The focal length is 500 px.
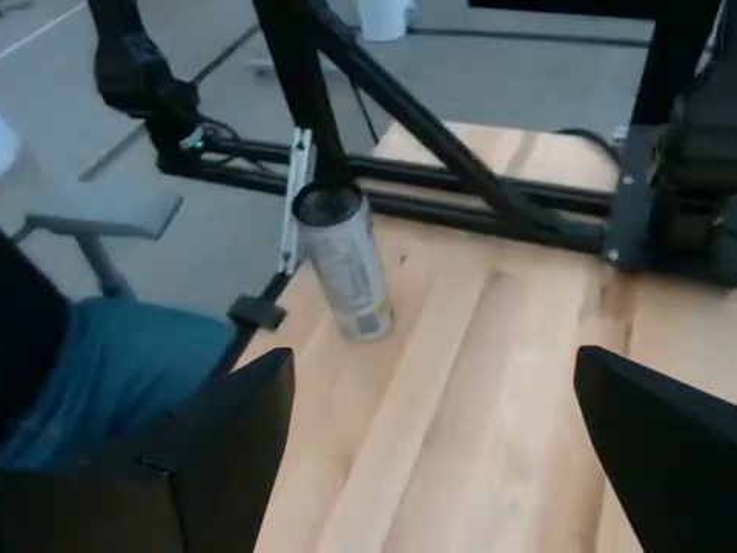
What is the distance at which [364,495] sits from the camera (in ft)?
1.254

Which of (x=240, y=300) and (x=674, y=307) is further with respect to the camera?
(x=240, y=300)

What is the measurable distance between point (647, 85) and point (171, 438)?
0.901 m

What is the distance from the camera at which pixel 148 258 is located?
1865 mm

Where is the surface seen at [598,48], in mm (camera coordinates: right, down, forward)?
(1042, -1034, 2200)

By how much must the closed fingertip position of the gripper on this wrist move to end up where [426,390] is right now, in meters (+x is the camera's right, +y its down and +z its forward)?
(0.033, 0.079, 0.318)

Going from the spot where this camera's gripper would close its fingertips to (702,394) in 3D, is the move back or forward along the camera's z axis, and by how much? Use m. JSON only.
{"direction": "back", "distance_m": 0.030}

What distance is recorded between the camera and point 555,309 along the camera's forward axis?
45.2 centimetres

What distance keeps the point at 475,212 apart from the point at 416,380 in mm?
196

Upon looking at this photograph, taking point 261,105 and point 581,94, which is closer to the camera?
point 581,94

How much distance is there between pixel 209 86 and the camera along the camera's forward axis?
2.593m

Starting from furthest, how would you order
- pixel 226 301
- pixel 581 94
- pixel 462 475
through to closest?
pixel 581 94
pixel 226 301
pixel 462 475

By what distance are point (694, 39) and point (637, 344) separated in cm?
52.9

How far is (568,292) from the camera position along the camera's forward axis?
46.0 cm

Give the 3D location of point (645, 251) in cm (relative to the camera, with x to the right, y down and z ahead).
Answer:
(25.5, -2.3, 44.3)

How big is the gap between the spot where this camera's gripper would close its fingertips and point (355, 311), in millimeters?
319

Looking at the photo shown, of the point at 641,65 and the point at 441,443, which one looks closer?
the point at 441,443

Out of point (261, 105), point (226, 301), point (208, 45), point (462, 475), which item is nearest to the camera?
point (462, 475)

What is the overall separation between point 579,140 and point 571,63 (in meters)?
1.863

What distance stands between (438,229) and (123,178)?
2.010 metres

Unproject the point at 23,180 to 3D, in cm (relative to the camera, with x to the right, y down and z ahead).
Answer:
(-150.8, -42.1, 226.2)

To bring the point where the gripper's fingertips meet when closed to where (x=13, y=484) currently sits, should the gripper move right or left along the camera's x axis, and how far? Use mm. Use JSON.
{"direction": "left", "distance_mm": 44}

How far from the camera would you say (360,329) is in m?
0.448

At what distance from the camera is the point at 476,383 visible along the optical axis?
1.386 feet

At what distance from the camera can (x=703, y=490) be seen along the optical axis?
0.066 meters

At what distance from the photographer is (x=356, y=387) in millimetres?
442

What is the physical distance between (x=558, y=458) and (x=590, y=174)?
0.330m
